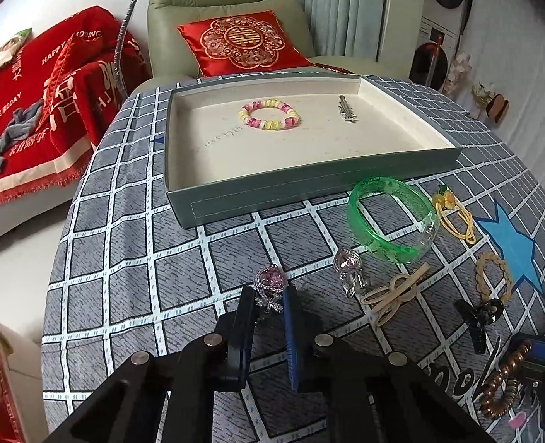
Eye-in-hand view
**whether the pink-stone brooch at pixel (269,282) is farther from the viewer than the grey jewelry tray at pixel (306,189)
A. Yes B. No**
B.

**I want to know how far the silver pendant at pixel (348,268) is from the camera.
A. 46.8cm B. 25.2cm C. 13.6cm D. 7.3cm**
C.

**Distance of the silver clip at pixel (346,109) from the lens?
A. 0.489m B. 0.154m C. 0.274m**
C.

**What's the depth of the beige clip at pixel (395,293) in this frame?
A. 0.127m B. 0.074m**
A.

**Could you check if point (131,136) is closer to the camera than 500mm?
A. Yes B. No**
A.

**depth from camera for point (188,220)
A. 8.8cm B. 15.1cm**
B.

